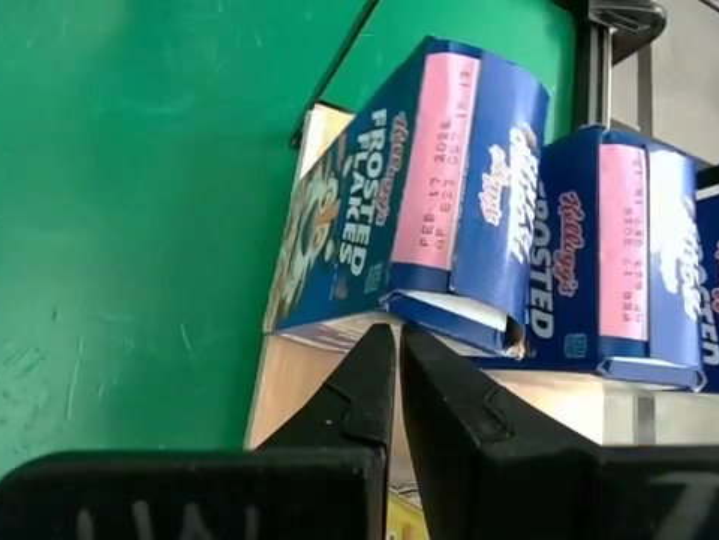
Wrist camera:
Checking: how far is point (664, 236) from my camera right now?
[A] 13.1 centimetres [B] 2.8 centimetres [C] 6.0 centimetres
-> [A] 13.1 centimetres
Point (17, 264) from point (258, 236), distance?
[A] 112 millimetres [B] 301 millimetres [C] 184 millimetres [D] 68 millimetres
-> [A] 112 millimetres
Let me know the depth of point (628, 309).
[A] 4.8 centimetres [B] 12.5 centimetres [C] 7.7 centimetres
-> [B] 12.5 centimetres
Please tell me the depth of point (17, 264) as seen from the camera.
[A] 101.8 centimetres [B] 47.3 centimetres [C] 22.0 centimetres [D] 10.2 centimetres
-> [C] 22.0 centimetres
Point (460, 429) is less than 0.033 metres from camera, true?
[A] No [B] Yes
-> [A] No
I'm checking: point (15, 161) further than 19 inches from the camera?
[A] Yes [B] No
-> [B] No
